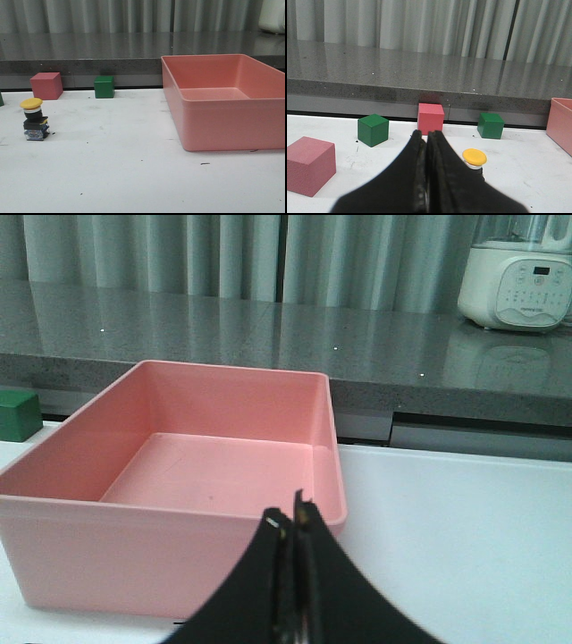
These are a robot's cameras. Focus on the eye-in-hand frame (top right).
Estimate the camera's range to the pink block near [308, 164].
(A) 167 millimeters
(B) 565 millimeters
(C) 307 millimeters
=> (C) 307 millimeters
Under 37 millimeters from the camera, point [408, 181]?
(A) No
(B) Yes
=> (A) No
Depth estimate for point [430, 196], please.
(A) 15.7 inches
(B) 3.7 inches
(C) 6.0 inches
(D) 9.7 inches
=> (B) 3.7 inches
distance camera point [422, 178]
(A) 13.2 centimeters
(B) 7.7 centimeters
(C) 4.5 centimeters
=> (B) 7.7 centimeters
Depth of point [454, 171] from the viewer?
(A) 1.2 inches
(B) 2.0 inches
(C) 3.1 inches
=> (C) 3.1 inches
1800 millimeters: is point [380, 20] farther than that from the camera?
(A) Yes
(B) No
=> (B) No
